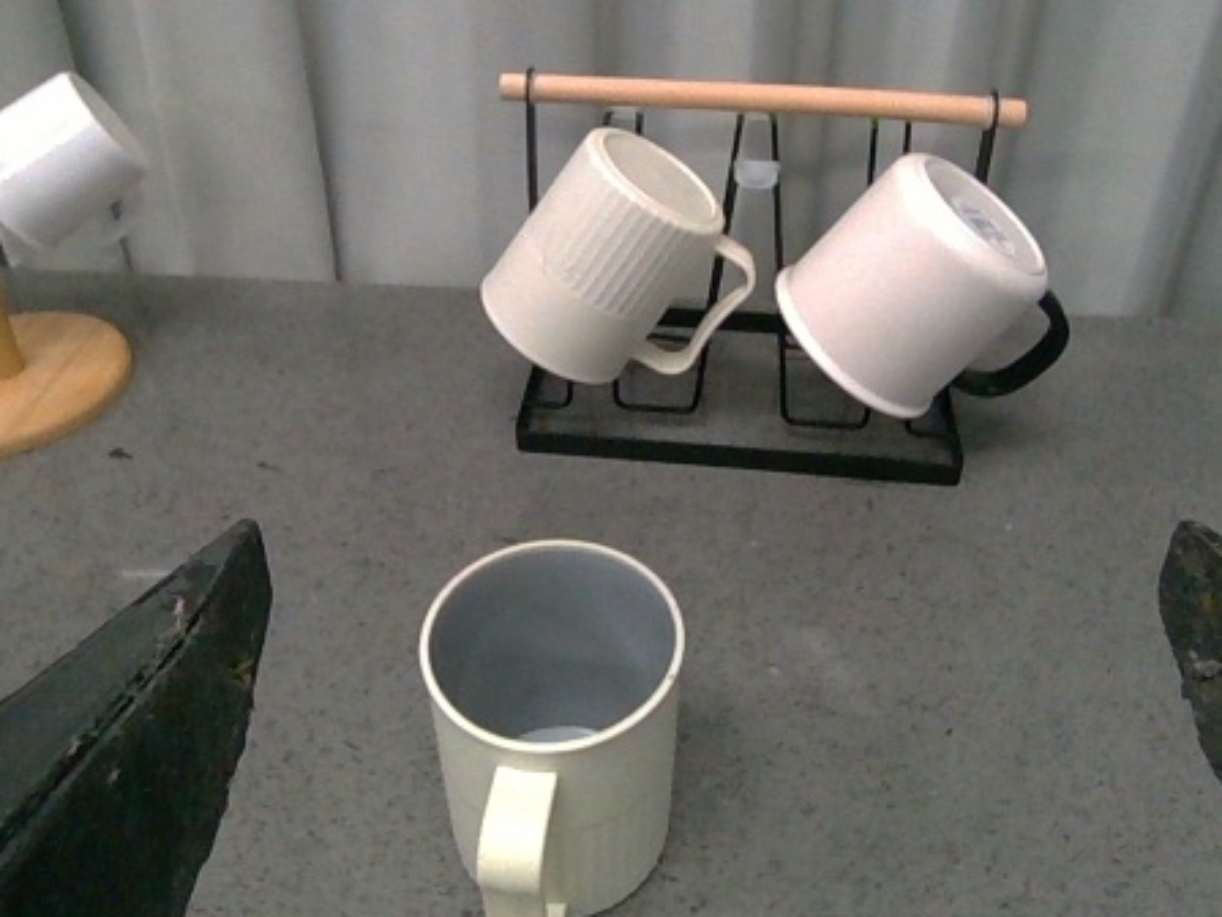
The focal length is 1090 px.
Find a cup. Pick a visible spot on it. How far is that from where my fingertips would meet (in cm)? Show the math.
Where the fingertips would meet: pixel (690, 549), depth ≈ 10.0 cm
Cup: pixel (555, 721), depth ≈ 41.5 cm
Forward = object depth − fingertip depth = 41.5 − 10.0 = 31.5 cm
Right of the fingertips ≈ -2.7 cm
Down from the fingertips ≈ 13.7 cm
Straight-line distance = √(forward² + right² + down²) = √(31.5² + (-2.7)² + 13.7²) = 34.5 cm
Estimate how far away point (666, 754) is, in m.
0.33
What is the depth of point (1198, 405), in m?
0.60
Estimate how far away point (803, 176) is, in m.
0.59
